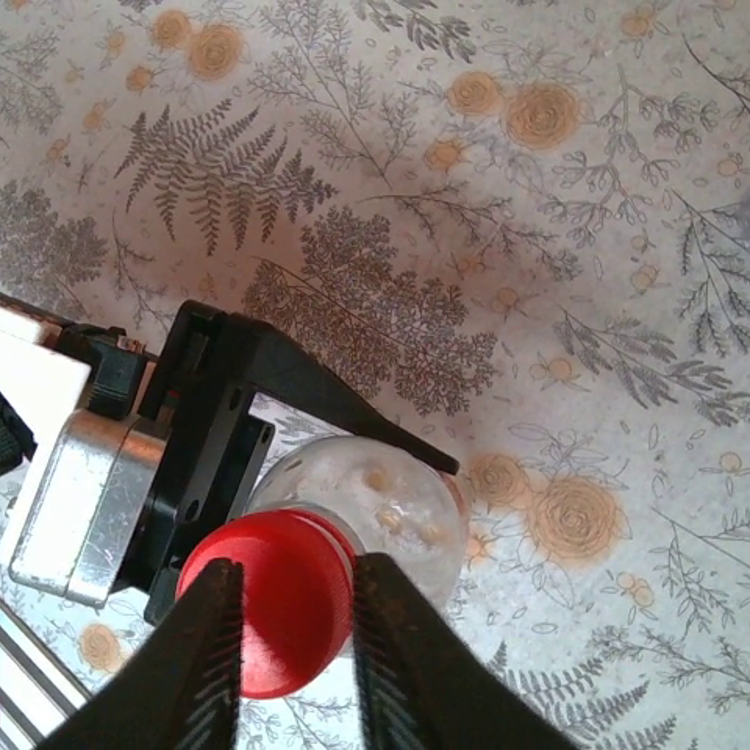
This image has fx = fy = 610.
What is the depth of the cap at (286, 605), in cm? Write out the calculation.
Physical size ≈ 3.0 cm
Opposite edges: (230, 522), (327, 665)
Apparent size = √((327 − 230)² + (665 − 522)²) = 173 px
Distance = focal length × physical size / apparent size = 610 × 3.0 / 173 = 10.6 cm
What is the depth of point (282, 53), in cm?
39.0
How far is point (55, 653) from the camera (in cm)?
39.2
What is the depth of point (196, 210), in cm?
39.6
